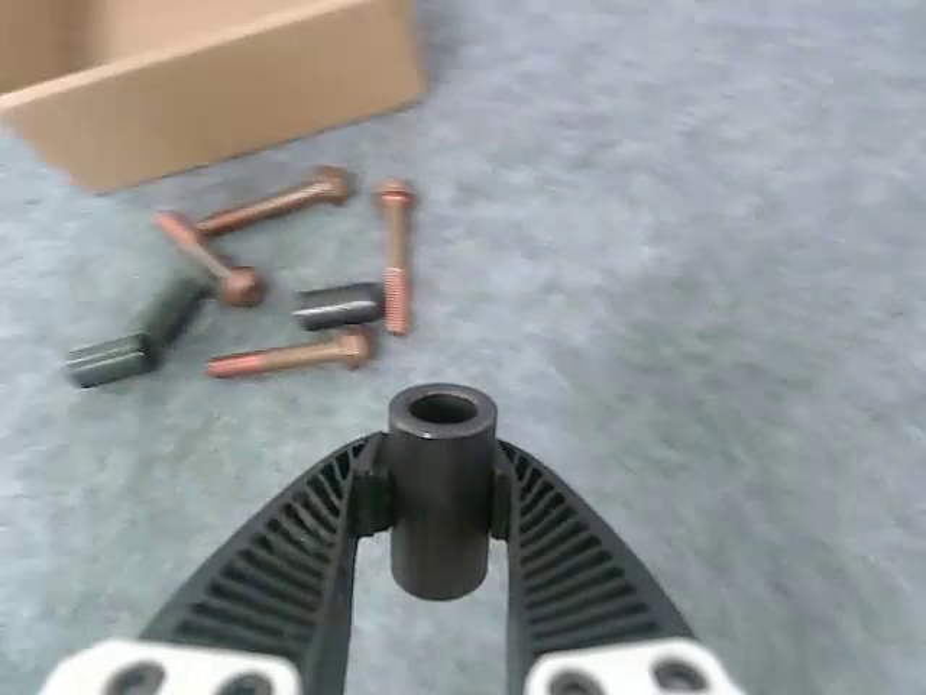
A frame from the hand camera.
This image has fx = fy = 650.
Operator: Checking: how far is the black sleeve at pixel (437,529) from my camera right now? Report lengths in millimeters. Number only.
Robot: 123
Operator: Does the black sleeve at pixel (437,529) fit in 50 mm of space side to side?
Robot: Yes
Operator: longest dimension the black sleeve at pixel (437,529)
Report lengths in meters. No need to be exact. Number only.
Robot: 0.04
